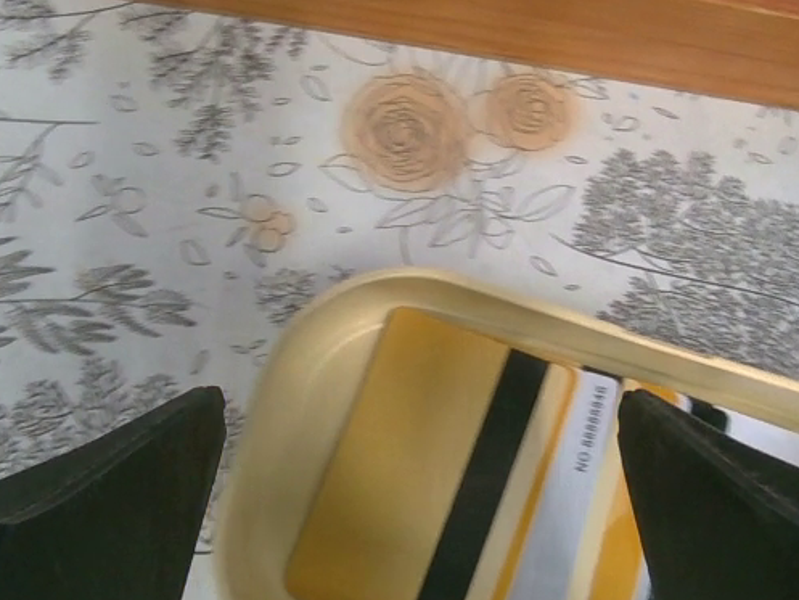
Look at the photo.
Should a person facing the camera turn left to look at the orange wooden divided tray @ (796, 28)? yes
If the robot turns its camera a little to the right, does the orange wooden divided tray @ (796, 28) move toward the middle of the view? yes
